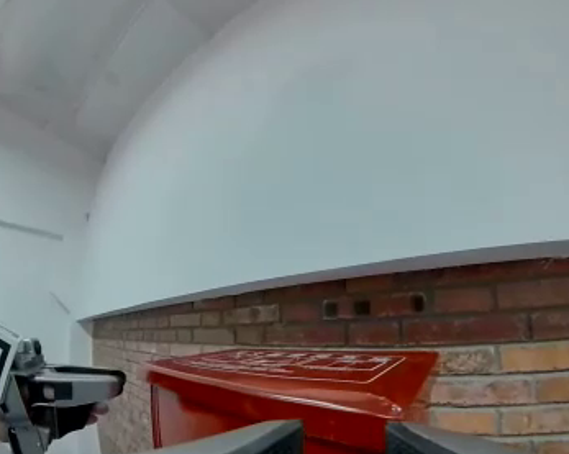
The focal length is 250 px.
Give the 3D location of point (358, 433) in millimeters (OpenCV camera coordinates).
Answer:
(37, 115, 103)

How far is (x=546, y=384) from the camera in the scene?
20.7cm

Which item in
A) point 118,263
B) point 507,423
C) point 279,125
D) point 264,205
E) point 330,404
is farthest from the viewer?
point 118,263

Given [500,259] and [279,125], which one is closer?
[500,259]

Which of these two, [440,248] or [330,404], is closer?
[330,404]

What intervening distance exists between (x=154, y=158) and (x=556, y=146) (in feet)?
4.725

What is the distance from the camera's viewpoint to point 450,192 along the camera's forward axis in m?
0.323

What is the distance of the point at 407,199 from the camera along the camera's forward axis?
36.2 cm

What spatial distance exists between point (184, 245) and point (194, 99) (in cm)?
78.0

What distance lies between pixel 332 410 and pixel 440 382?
1.208 ft

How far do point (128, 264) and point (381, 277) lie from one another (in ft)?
3.505

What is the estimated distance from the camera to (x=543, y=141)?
0.255 metres

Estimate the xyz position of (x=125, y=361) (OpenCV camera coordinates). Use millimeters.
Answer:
(-939, 684, 1210)

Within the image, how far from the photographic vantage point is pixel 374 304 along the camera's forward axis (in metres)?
0.463

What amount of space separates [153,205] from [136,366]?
0.794 meters

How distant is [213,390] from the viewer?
183 mm

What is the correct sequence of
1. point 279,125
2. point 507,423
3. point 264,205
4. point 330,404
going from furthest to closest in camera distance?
point 279,125, point 264,205, point 507,423, point 330,404

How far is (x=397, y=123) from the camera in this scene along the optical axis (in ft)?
1.400

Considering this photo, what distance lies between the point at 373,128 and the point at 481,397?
0.541 m

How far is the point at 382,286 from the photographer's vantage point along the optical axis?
1.526ft

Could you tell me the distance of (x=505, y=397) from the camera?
24.4 cm

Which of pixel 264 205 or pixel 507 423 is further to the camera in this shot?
pixel 264 205

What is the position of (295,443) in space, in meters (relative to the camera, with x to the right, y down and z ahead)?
(0.000, 0.087, 0.078)
